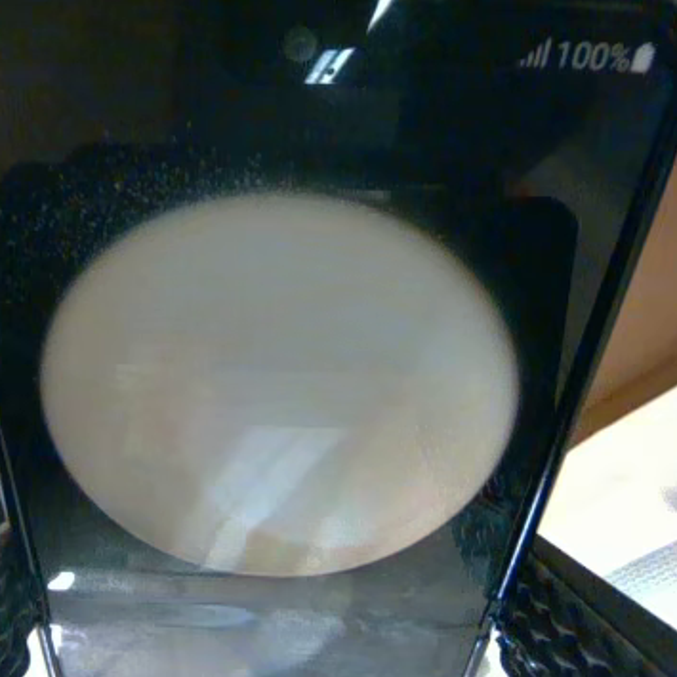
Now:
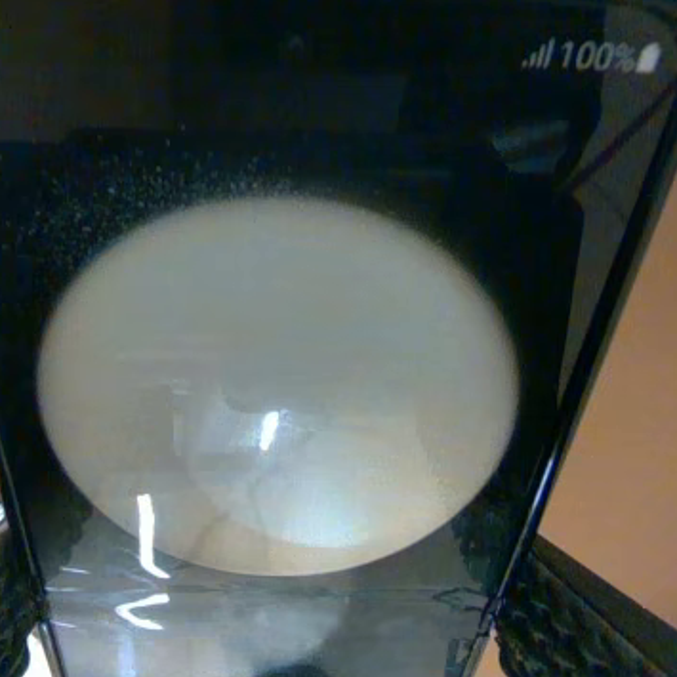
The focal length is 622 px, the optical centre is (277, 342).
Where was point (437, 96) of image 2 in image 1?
on the gripper
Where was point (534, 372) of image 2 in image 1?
on the gripper
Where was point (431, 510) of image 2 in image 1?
moved
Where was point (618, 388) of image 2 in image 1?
hidden
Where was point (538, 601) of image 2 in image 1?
on the gripper
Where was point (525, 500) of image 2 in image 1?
on the gripper
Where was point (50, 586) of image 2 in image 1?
moved
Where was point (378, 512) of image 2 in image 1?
moved
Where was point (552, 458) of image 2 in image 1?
on the gripper
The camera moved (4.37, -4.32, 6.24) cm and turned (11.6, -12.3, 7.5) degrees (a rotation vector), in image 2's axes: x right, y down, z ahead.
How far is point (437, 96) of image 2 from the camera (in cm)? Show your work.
Match in image 1: it moves with the camera, so can't triangulate
Depth by eye ≈ 5.9 cm
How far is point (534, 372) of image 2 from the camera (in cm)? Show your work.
Match in image 1: it moves with the camera, so can't triangulate
Depth by eye ≈ 7.3 cm
